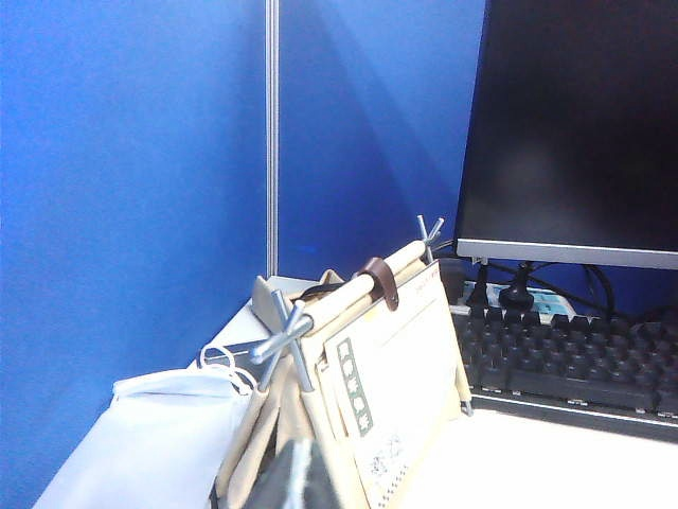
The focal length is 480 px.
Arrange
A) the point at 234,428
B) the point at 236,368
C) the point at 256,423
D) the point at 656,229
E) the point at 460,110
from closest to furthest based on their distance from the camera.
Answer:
the point at 256,423
the point at 234,428
the point at 236,368
the point at 656,229
the point at 460,110

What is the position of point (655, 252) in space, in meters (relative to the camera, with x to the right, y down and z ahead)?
(0.273, -0.003, 0.430)

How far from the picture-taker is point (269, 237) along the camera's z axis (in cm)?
66.4

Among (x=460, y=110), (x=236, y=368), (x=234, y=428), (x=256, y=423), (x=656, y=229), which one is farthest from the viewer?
(x=460, y=110)

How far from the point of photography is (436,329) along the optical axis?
391mm

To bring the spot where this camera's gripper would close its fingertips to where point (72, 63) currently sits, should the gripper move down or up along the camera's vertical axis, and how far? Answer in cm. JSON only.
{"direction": "up", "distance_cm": 15.0}

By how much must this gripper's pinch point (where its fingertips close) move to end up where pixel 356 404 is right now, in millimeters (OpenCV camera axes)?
(14, 51, 193)

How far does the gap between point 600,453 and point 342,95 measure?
46.2 cm

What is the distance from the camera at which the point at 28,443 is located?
0.913 feet

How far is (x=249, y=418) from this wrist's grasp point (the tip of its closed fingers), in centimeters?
19.4

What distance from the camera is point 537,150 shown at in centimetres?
40.9

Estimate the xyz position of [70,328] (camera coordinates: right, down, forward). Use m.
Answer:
(-0.174, 0.045, 0.304)

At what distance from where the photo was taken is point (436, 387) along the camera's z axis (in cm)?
38.1

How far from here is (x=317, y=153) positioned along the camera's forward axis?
0.62 metres

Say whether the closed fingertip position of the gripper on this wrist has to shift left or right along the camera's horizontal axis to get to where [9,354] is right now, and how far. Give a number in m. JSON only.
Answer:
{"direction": "left", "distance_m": 0.173}

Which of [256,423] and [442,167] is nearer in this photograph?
[256,423]

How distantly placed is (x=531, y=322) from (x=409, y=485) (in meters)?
0.25

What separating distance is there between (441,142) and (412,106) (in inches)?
2.20

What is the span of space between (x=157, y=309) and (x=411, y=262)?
0.21 meters

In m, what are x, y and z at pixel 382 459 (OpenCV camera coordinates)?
(0.022, 0.129, 0.305)

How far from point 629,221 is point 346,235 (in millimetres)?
338

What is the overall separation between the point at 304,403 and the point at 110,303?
171mm

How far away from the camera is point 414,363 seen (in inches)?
13.93

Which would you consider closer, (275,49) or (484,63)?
(484,63)

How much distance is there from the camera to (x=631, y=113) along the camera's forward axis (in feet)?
1.30

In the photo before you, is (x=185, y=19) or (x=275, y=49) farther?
(x=275, y=49)

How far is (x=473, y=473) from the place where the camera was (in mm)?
368
